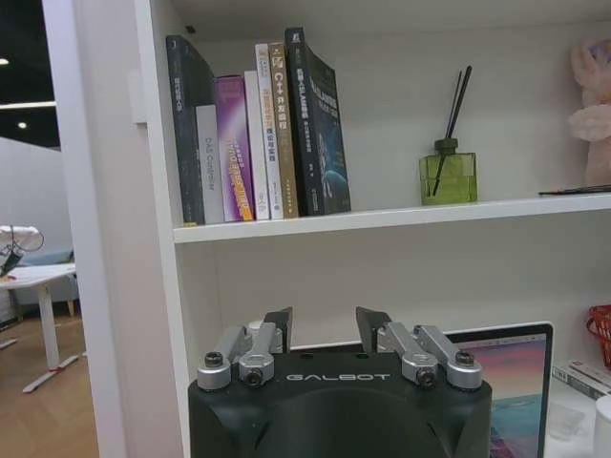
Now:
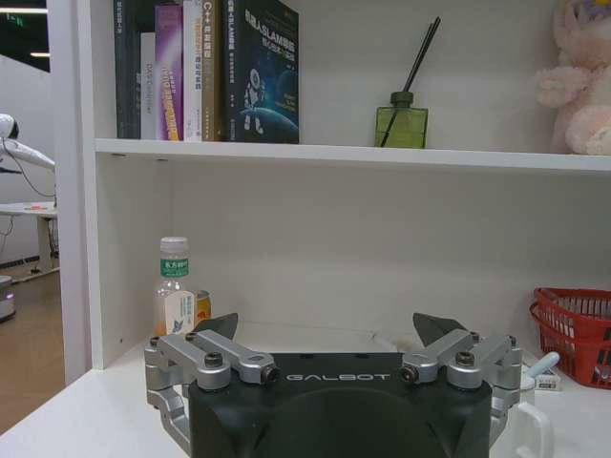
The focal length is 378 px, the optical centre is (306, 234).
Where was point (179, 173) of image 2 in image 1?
[222, 242]
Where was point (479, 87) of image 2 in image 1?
[511, 126]
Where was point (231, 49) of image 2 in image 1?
[305, 117]
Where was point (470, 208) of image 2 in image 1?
[518, 240]
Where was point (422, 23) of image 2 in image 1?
[452, 71]
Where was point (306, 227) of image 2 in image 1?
[364, 281]
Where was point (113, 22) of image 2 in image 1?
[171, 99]
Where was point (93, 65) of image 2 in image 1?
[164, 149]
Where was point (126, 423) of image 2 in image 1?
out of view
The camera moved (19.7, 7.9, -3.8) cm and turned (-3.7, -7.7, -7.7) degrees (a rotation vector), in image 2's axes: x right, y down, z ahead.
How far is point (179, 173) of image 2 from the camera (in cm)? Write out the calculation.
In image 1: (222, 242)
Lens distortion: small
Corrected for the turn = (222, 242) rotated by (3.7, 7.7, 7.7) degrees = (275, 210)
Disparity in x = 275 − 179 = 96 px
Pixels from centre = 275 − 306 = -31 px
Depth = (focal length × move right − pixels from centre × move ahead) ÷ disparity = (378 × 19.7 − (-31) × (-3.8)) ÷ 96 = (7446.6 − 117.8) ÷ 96 = 7328.8 ÷ 96 = 76.3 cm
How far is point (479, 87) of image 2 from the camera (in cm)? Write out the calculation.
In image 1: (511, 126)
Lens distortion: small
Corrected for the turn = (511, 126) rotated by (3.7, 7.7, 7.7) degrees = (604, 123)
Disparity in x = 604 − 479 = 125 px
Pixels from centre = 604 − 306 = 298 px
Depth = (focal length × move right − pixels from centre × move ahead) ÷ disparity = (378 × 19.7 − 298 × (-3.8)) ÷ 125 = (7446.6 − (-1132.4)) ÷ 125 = 8579 ÷ 125 = 68.6 cm
